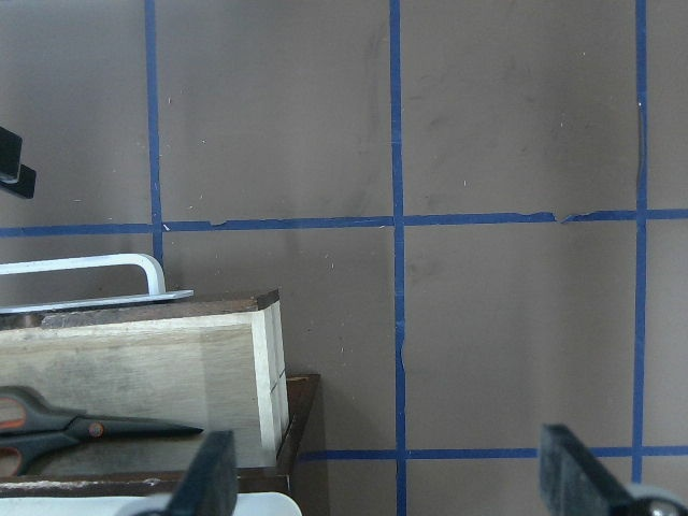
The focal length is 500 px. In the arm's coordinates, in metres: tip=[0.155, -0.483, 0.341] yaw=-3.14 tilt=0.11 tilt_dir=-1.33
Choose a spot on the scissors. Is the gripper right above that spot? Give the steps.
Scissors: pixel (37, 429)
Spot straight below the gripper: (371, 319)
Error right in the picture ≈ -0.264 m
Error up in the picture ≈ -0.069 m
Picture right, in the arm's axes = (cos(yaw), sin(yaw)) = (cos(-3.14), sin(-3.14)) = (-1.000, -0.002)
Picture up, in the arm's axes = (-sin(yaw), cos(yaw)) = (0.002, -1.000)
Move = error right * picture right + error up * picture up = -0.264 * (-1.000, -0.002) + (-0.069) * (0.002, -1.000) = (0.264, 0.070) m
Target = tip + move = (0.155, -0.483) + (0.264, 0.070) = (0.419, -0.413) m
Length of the move = sqrt(0.264^2 + 0.070^2) = 0.273 m
Lined up (within 0.02 m)? 0.273 >= 0.02, so no
